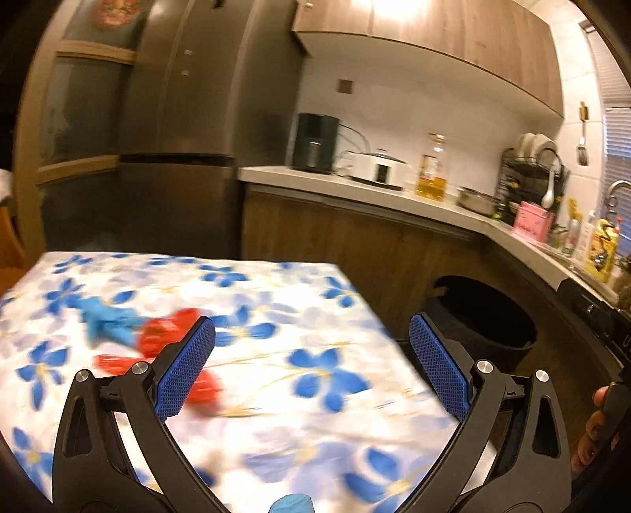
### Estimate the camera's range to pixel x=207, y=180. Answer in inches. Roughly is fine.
31 inches

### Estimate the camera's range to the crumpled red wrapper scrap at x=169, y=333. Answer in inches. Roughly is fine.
8 inches

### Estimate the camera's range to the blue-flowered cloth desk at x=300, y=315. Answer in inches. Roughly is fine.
14 inches

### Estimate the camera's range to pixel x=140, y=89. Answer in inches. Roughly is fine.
27 inches

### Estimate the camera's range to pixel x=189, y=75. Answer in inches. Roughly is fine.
25 inches

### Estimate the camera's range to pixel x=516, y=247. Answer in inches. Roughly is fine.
20 inches

